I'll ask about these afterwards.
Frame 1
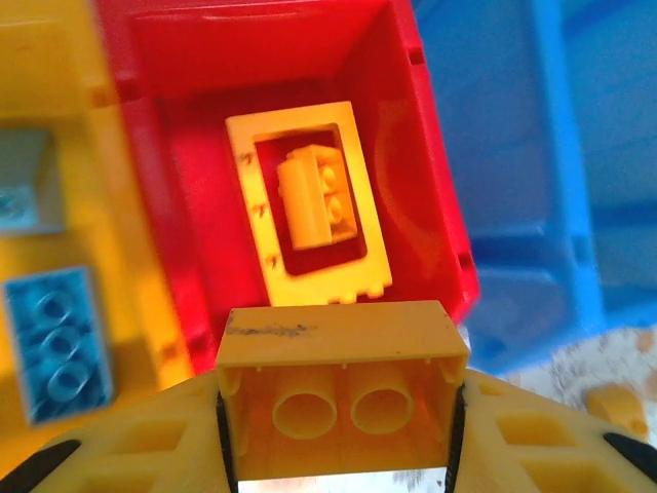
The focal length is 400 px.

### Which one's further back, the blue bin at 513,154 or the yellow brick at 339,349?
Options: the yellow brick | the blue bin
the blue bin

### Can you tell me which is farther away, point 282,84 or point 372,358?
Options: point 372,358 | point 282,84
point 282,84

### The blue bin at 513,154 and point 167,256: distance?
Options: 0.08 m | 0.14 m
0.14 m

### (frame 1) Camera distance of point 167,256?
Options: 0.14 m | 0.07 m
0.14 m

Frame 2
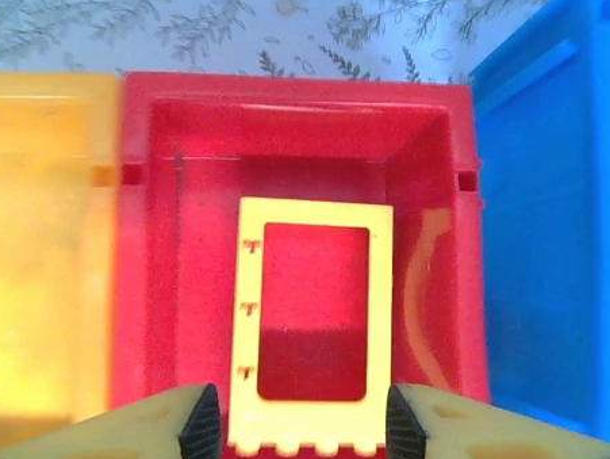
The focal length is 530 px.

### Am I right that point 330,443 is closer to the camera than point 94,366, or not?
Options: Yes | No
No

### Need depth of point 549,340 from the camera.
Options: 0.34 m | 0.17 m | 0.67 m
0.17 m

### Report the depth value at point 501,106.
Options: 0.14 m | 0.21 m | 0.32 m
0.21 m

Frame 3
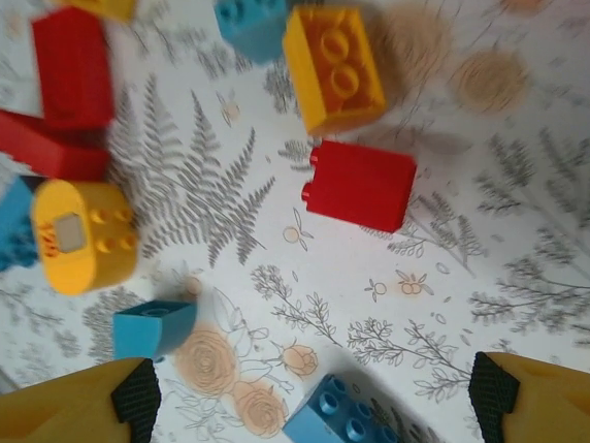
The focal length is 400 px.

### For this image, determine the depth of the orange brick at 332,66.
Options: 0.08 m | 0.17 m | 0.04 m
0.17 m

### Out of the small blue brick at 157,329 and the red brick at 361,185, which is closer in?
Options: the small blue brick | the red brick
the red brick

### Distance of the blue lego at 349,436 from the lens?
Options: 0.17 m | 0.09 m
0.17 m

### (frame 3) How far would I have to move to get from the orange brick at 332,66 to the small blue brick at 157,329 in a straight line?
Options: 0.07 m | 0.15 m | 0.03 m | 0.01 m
0.15 m

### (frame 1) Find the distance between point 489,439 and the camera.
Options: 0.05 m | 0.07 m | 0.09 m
0.07 m

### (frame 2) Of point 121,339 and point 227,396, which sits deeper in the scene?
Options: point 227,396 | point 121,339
point 227,396

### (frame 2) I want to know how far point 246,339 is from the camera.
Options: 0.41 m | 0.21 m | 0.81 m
0.21 m

